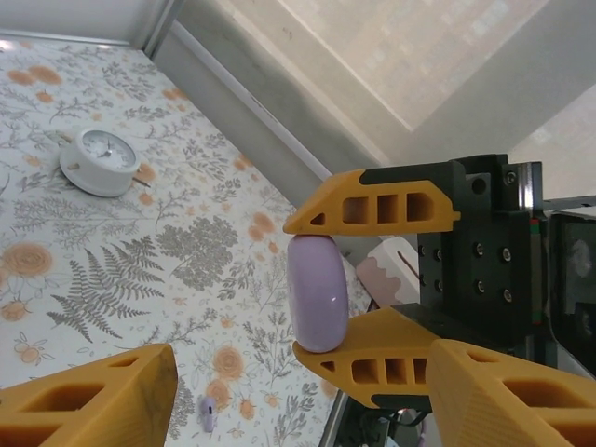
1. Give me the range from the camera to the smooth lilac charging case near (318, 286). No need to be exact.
131mm
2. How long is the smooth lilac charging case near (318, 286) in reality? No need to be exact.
44mm
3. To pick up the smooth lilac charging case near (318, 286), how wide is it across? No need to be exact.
21mm
